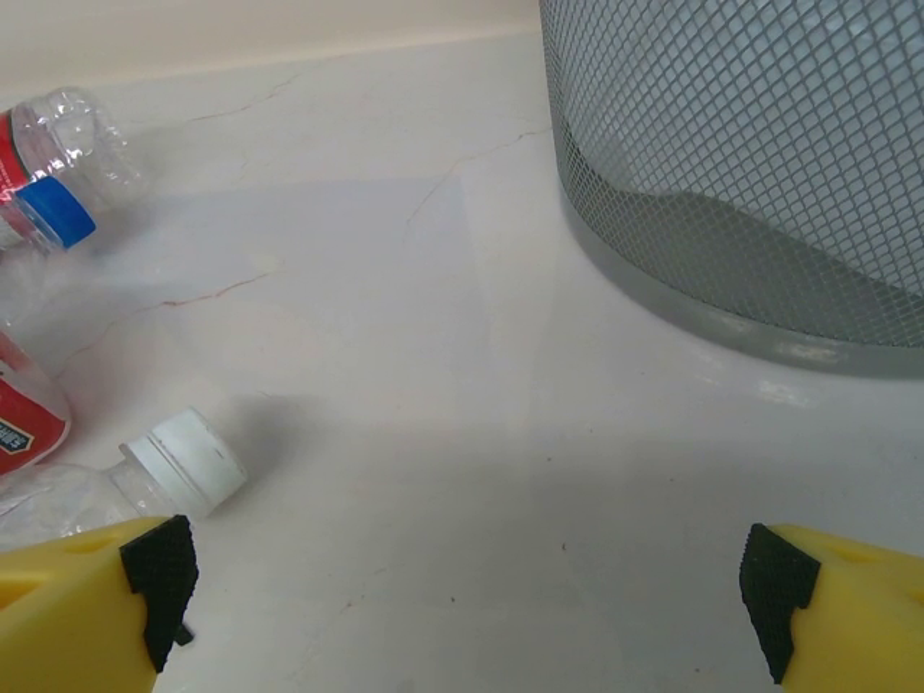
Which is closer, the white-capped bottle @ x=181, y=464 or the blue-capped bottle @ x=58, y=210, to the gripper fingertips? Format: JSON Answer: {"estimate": "white-capped bottle"}
